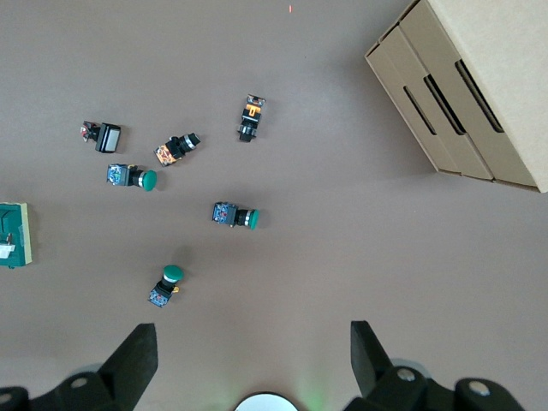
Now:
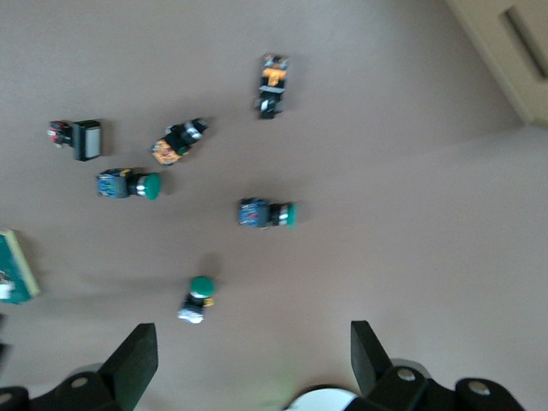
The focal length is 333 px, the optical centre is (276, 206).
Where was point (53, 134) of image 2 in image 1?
[84, 130]
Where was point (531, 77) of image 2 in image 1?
[428, 133]
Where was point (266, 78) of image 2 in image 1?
[247, 110]
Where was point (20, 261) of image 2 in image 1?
[26, 229]
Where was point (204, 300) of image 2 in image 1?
[172, 286]
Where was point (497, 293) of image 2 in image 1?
[420, 314]
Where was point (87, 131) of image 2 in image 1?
[110, 130]
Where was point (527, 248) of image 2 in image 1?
[443, 275]
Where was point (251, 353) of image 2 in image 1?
[205, 347]
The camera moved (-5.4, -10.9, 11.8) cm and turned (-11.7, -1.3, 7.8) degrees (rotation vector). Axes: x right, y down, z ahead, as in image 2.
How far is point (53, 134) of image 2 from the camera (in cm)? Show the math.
Match in image 1: (84, 130)
Lens distortion: small
Without the rotation = (84, 130) rotated by (11.7, 1.3, -7.8) degrees = (69, 84)
Parallax in y = 84 - 134 = -50 px
Pixels from centre = 84 - 206 = -122 px
Depth = (focal length · move down - pixels from centre · move ahead) / parallax = (333 · (-10.9) - (-122) · 11.8) / (-50) = (-3629.7 - (-1439.6)) / (-50) = -2190.1 / (-50) = 43.8 cm
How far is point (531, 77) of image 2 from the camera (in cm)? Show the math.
Match in image 1: (428, 133)
Lens distortion: small
Without the rotation = (428, 133) rotated by (11.7, 1.3, -7.8) degrees = (432, 33)
Parallax in x = 432 - 531 = -99 px
Pixels from centre = 432 - 276 = 156 px
Depth = (focal length · move right - pixels from centre · move ahead) / parallax = (333 · (-5.4) - 156 · 11.8) / (-99) = (-1798.2 - 1840.8) / (-99) = -3639 / (-99) = 36.8 cm
